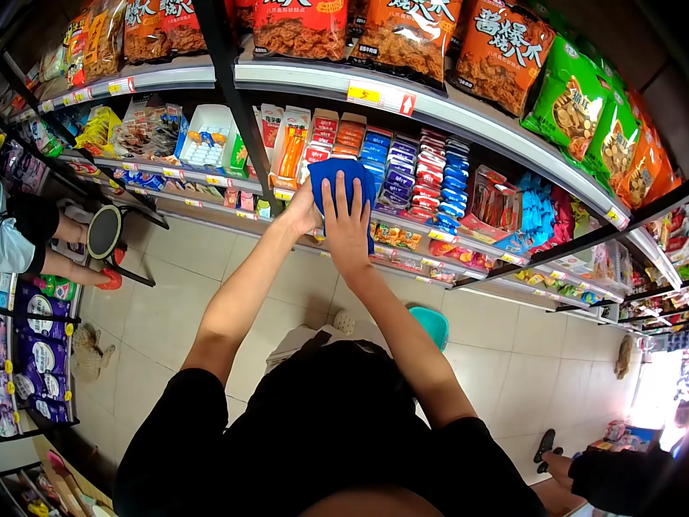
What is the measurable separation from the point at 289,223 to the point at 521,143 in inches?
15.89

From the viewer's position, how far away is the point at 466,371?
1.29 metres

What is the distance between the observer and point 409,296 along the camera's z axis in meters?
1.44

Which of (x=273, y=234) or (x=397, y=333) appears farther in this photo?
(x=273, y=234)

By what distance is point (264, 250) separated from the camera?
38.4 cm

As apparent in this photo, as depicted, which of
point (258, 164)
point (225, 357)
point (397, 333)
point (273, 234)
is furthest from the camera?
point (258, 164)

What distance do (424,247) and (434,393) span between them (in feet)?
2.48

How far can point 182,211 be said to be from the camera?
1355 mm

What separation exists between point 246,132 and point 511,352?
187.1cm

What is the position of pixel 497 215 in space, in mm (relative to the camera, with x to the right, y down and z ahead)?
(402, -110, 602)

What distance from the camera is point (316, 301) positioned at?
1.36m

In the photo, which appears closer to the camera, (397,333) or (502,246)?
(397,333)

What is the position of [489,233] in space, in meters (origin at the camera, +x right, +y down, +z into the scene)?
(0.397, -0.067, 0.640)

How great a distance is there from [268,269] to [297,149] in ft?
1.43

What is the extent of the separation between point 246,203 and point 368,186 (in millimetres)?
616

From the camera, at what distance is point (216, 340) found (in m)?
0.29

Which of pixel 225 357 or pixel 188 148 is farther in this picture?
pixel 188 148

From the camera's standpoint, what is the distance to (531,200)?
61.0 cm

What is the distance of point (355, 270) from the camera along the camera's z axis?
402mm

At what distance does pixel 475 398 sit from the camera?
1241 millimetres

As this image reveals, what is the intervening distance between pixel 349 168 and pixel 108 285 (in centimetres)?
172.6

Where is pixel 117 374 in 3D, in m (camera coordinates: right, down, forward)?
(-1.486, 0.790, 1.133)

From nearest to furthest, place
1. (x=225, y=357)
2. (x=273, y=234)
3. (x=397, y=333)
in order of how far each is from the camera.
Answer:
1. (x=225, y=357)
2. (x=397, y=333)
3. (x=273, y=234)
